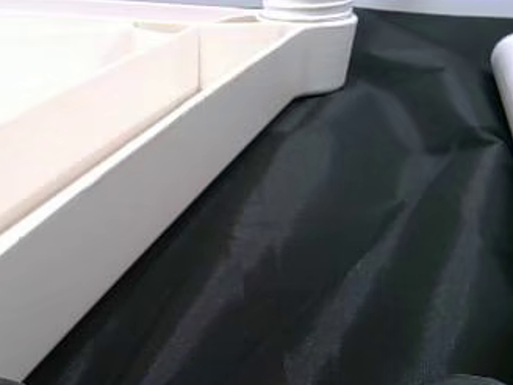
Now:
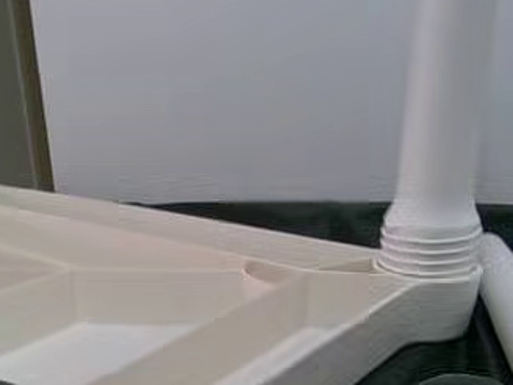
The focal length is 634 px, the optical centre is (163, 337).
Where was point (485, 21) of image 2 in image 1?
out of view
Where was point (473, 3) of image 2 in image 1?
out of view
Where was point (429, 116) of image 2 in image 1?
out of view
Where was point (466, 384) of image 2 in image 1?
on the gripper
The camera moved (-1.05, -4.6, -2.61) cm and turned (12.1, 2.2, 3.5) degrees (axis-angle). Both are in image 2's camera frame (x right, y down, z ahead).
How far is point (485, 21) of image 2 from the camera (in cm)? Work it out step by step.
In image 1: out of view, so can't triangulate
Estimated depth ≈ 28.0 cm
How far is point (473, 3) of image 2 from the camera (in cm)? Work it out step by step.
In image 1: out of view, so can't triangulate
Estimated depth ≈ 27.6 cm
